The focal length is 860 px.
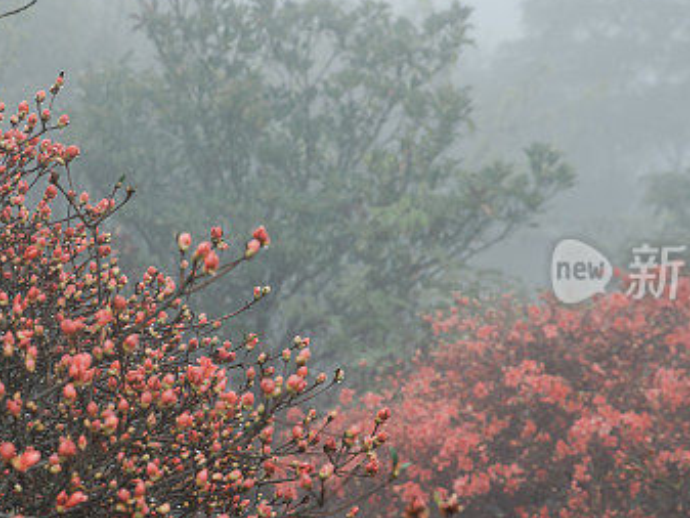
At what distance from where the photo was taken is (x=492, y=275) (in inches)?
766

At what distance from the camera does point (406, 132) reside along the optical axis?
57.4ft

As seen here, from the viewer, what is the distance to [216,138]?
1725 cm

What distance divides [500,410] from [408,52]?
899cm

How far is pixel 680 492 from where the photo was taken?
9.95 m

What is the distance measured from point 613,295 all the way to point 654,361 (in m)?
1.76

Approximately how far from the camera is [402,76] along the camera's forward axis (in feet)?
61.6

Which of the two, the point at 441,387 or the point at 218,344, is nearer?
the point at 218,344

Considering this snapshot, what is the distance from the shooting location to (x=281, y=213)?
55.5 feet

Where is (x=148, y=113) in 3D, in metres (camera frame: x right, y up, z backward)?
(-4.07, 3.02, -17.53)

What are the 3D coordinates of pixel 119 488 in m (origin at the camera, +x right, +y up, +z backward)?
(-1.02, -1.04, -3.80)

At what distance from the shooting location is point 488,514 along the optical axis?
11070 millimetres

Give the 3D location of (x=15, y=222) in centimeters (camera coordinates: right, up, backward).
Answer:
(-223, 25, -560)

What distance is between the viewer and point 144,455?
3.94 meters

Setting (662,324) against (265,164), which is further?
(265,164)

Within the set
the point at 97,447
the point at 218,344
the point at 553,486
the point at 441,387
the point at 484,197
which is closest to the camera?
the point at 97,447

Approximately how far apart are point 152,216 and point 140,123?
230cm

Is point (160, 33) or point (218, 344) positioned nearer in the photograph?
point (218, 344)

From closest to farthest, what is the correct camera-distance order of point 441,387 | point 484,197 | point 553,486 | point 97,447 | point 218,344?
point 97,447 → point 218,344 → point 553,486 → point 441,387 → point 484,197

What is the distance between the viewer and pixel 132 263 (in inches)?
633

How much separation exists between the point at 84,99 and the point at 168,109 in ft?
6.10

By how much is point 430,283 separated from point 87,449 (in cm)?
1373

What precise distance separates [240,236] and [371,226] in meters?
2.46
